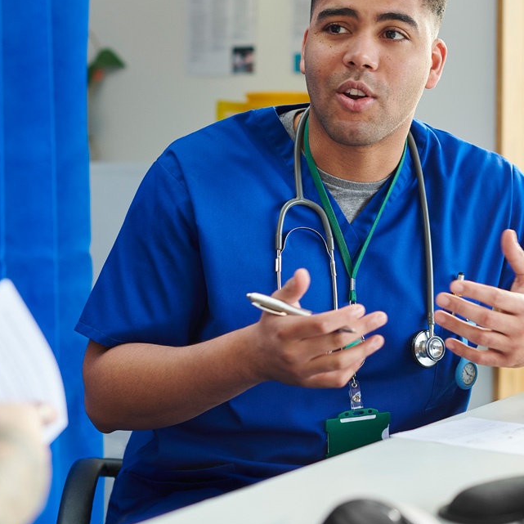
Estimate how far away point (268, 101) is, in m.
2.125
